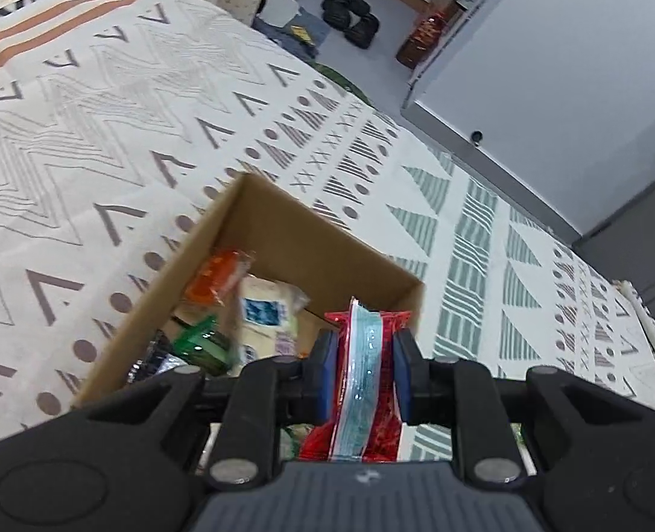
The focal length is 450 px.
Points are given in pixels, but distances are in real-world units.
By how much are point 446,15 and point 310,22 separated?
1.879 feet

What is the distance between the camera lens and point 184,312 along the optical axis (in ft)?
1.01

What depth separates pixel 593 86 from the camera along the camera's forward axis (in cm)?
123.0

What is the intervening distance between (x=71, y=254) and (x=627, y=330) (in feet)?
2.47

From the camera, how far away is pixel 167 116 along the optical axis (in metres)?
0.41

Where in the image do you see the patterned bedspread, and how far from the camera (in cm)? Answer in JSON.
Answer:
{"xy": [71, 144], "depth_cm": 34.0}

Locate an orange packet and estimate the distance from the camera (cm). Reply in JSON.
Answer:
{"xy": [218, 282], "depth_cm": 31.3}

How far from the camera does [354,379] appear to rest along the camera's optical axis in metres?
0.13

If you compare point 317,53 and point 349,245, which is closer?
point 349,245

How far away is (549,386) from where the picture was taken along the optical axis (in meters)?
0.09

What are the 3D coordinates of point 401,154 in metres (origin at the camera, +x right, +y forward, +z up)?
(0.097, 0.577, 0.148)

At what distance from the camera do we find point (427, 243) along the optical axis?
50.8 cm

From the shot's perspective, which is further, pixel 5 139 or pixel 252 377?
pixel 5 139

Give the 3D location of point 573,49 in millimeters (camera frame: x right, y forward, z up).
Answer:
(792, 1174, 699)

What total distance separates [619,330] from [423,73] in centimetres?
131.9

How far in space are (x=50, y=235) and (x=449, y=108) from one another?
148.0 cm

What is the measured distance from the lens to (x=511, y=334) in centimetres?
48.8

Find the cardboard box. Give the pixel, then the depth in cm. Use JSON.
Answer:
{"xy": [275, 247], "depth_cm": 32.9}

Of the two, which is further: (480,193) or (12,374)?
(480,193)

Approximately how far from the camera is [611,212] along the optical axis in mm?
1532
